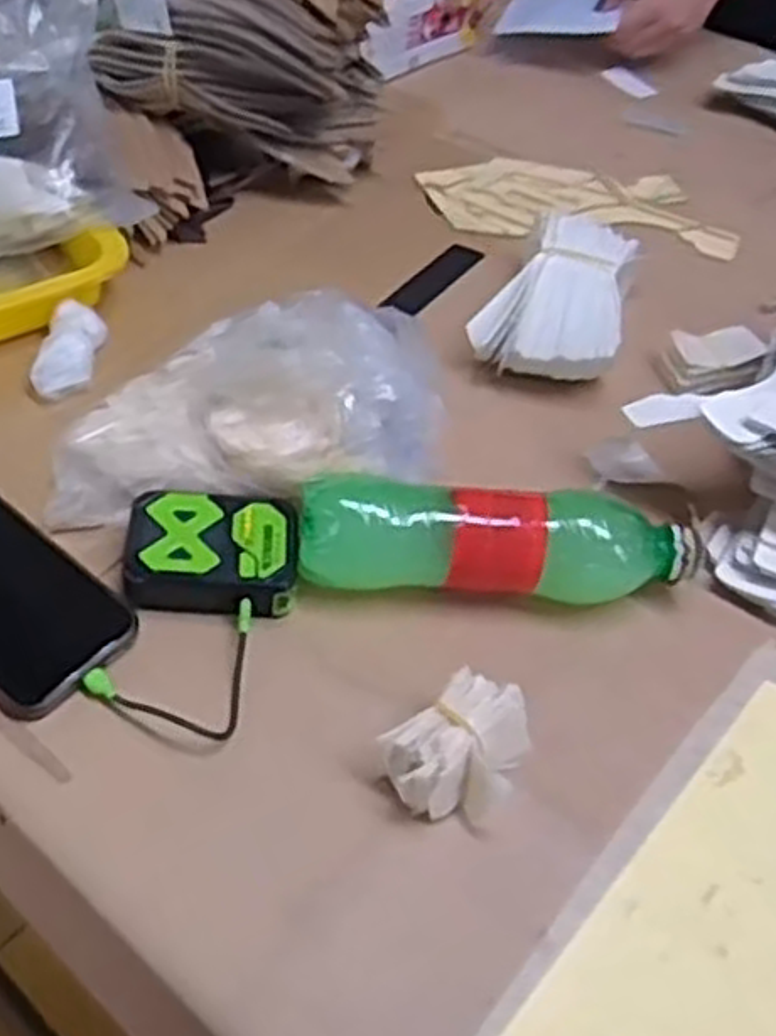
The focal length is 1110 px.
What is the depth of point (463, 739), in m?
0.498
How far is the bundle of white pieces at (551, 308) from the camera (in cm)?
73.5
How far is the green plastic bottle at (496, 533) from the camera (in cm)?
58.2
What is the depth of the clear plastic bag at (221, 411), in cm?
64.4
